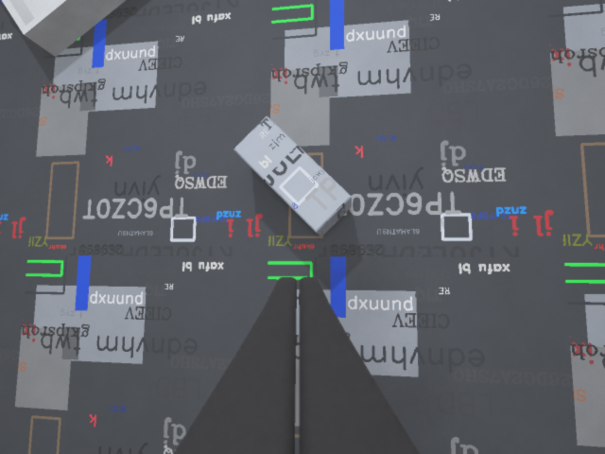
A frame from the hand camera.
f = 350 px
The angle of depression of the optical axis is 80°.
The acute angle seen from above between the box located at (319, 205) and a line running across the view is 45°.
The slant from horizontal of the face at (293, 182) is 0°.
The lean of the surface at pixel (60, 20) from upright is 0°.
